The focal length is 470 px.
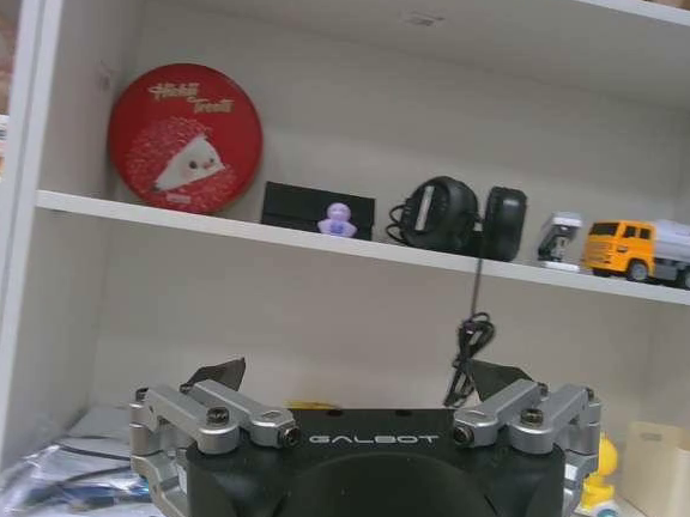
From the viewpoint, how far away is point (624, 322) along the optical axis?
0.858m

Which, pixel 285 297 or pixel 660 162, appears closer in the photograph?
pixel 285 297

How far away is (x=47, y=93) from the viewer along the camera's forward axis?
488mm

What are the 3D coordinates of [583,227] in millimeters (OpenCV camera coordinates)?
(421, -54, 835)

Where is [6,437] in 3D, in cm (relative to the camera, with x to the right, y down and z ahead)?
(-37.2, 19.7, 50.3)

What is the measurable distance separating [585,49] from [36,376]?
2.793 feet

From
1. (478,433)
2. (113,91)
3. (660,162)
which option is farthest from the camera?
(660,162)

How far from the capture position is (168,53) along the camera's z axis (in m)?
0.729

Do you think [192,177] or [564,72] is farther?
[564,72]

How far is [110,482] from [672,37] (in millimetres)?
884

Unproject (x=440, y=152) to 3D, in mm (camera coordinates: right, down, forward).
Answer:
(160, -179, 796)

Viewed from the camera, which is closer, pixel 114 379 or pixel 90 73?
pixel 90 73

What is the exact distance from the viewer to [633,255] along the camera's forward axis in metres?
0.658

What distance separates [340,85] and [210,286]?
15.36 inches

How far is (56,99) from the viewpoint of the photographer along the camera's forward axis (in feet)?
1.657

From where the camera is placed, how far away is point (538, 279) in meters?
0.572

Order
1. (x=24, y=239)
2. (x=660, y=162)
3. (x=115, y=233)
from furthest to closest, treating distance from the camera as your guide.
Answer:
(x=660, y=162), (x=115, y=233), (x=24, y=239)

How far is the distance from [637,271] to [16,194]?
2.559 feet

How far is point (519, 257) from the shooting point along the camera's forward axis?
0.820 m

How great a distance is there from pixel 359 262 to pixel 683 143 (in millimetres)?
628

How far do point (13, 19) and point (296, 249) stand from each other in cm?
54.0

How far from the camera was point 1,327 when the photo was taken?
492 millimetres

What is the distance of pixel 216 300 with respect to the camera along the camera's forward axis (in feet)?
2.479
